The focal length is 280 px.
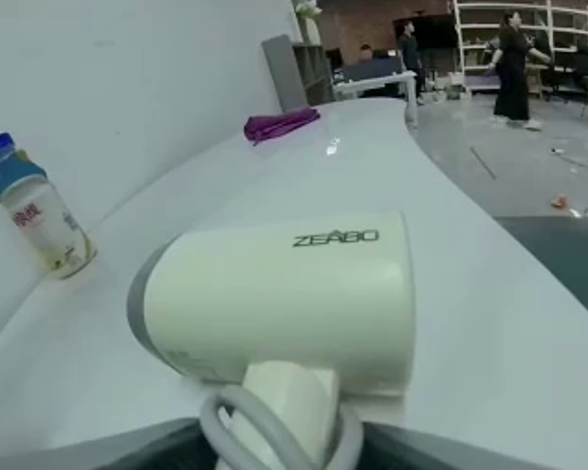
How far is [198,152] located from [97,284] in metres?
0.57

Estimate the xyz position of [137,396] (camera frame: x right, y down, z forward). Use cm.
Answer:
(-9.7, 9.6, 13.8)

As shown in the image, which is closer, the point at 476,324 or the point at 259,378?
the point at 259,378

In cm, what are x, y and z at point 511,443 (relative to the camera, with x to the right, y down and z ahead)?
(9.0, 8.0, 7.6)

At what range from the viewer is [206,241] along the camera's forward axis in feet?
0.36

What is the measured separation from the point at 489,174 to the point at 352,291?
2.86m

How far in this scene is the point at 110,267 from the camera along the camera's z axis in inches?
11.65

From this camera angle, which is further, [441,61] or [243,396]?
[441,61]

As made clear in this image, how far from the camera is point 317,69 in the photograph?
1.66 m

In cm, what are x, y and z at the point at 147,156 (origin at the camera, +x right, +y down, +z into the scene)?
(-32.8, -18.6, 58.9)

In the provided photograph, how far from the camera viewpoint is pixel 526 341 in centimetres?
10.9

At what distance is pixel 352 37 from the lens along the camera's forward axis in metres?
4.77

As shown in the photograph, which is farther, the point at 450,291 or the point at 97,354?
the point at 97,354

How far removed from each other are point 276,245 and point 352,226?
0.03 m

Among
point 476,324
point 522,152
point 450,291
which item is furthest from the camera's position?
point 522,152

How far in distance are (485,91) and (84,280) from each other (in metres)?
6.44

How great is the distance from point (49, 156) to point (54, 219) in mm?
184

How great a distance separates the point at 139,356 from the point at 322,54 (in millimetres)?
2195

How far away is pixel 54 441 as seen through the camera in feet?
0.38

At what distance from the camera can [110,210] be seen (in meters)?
0.49

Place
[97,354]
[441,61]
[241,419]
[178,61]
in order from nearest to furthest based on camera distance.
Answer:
1. [241,419]
2. [97,354]
3. [178,61]
4. [441,61]

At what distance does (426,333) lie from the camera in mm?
131

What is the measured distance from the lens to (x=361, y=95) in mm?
4118
